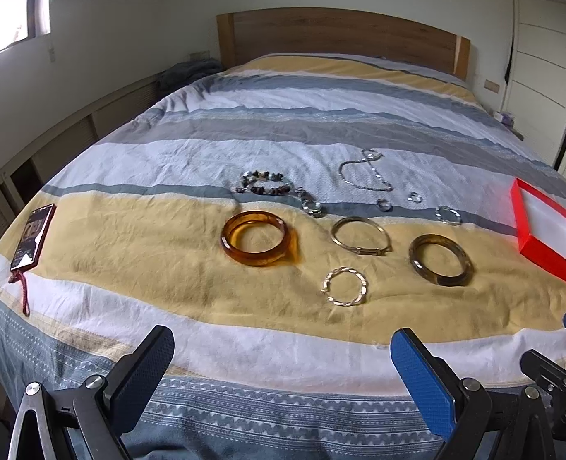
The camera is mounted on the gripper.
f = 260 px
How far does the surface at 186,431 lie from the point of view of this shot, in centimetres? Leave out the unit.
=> 11.3
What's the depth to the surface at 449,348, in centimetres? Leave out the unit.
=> 17.1
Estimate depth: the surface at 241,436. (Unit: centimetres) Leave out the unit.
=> 11.6
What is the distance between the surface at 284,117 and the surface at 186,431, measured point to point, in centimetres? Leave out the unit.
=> 63.8
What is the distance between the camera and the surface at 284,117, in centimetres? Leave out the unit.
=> 60.0
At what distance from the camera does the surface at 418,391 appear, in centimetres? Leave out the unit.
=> 6.9
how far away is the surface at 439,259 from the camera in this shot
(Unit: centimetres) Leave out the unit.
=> 24.6
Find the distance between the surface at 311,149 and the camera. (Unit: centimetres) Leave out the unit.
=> 44.5
